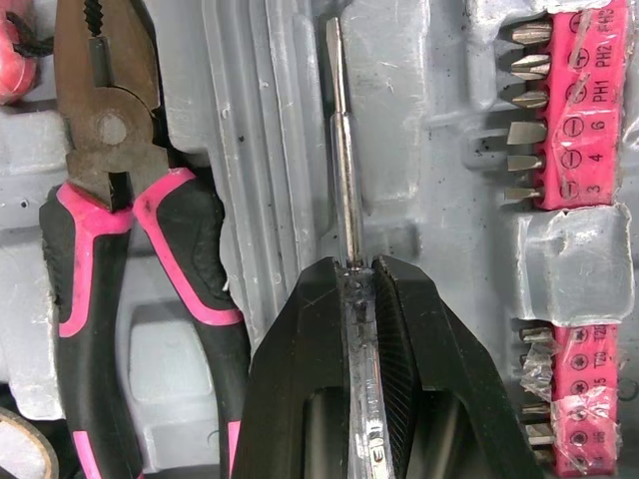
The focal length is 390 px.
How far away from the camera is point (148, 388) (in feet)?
0.385

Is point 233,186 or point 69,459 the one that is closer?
point 233,186

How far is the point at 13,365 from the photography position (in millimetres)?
109

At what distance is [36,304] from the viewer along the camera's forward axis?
0.105 meters

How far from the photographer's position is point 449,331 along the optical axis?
69mm

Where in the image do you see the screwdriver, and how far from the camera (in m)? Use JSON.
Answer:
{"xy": [343, 201], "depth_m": 0.098}

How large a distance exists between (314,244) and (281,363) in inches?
1.53

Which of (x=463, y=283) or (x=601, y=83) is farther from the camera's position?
(x=463, y=283)

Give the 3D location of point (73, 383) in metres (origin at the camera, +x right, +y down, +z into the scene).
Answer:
(-0.068, 0.040, 0.107)

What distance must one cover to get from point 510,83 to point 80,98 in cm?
10.7

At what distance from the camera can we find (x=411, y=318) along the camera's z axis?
7.1cm

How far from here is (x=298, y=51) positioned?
0.091m

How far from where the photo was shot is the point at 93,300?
0.103 m

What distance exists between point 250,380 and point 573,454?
0.098 meters

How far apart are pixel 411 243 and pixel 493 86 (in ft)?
0.150

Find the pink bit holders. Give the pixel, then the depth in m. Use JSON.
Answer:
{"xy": [588, 101], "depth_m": 0.091}

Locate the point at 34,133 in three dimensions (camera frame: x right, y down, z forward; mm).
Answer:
(-74, -27, 100)

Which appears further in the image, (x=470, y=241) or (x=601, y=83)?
(x=470, y=241)

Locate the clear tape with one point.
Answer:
(578,273)

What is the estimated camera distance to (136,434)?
0.401ft
